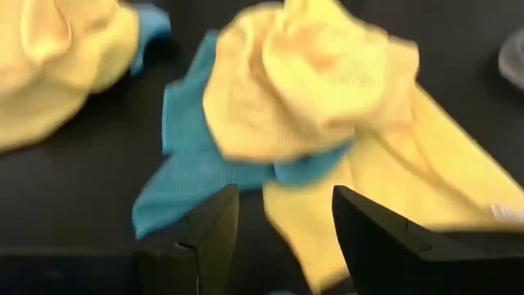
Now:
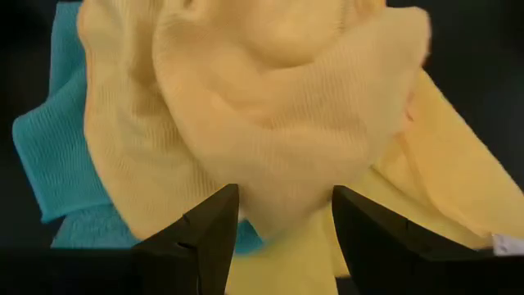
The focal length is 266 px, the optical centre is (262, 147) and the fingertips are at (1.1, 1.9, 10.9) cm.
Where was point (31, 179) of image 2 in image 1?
[163, 123]
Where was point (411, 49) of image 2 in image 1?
[405, 65]
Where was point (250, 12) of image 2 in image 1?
[314, 38]
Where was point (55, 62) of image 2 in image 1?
[194, 62]
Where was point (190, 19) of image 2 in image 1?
[285, 36]
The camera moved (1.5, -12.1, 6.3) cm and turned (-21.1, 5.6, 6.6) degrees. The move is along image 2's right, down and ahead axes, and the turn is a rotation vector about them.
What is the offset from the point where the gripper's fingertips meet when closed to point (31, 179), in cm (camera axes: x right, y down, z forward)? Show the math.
Match in image 1: (163, 123)
Lens distortion: small
With the camera's turn undone = (163, 123) rotated by (21.1, -5.6, -6.6) degrees = (111, 28)
Disparity in y = 28 − 179 = -151 px
Pixels from centre = 28 − 147 = -119 px
Depth = (focal length × move down − pixels from centre × move ahead) / disparity = (266 × (-12.1) − (-119) × 6.3) / (-151) = (-3218.6 − (-749.7)) / (-151) = -2468.9 / (-151) = 16.4 cm
Right of the camera ≈ -14.4 cm
Down from the camera ≈ 2.0 cm
From the fingertips = (right, down, depth) − fingertips = (-14.4, 2.0, 16.4) − (1.1, 1.9, 10.9) = (-15.5, 0.1, 5.5) cm
Is that point where the fingertips would close? no
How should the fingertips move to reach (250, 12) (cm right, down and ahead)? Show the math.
Match in image 1: (314, 38)
Lens distortion: small
With the camera's turn undone = (314, 38) rotated by (21.1, -5.6, -6.6) degrees = (275, -107)
Disparity in y = -107 − 12 = -119 px
Pixels from centre = -107 − 147 = -254 px
Depth = (focal length × move down − pixels from centre × move ahead) / disparity = (266 × (-12.1) − (-254) × 6.3) / (-119) = (-3218.6 − (-1600.2)) / (-119) = -1618.4 / (-119) = 13.6 cm
Right of the camera = (x − centre x) × depth / focal length = (250 − 262) × 13.6 / 266 = -0.6 cm
Down from the camera = (y − centre y) × depth / focal length = (12 − 147) × 13.6 / 266 = -6.9 cm
From the fingertips = (right, down, depth) − fingertips = (-0.6, -6.9, 13.6) − (1.1, 1.9, 10.9) = (-1.7, -8.8, 2.7) cm
Is that point where the fingertips would close? no
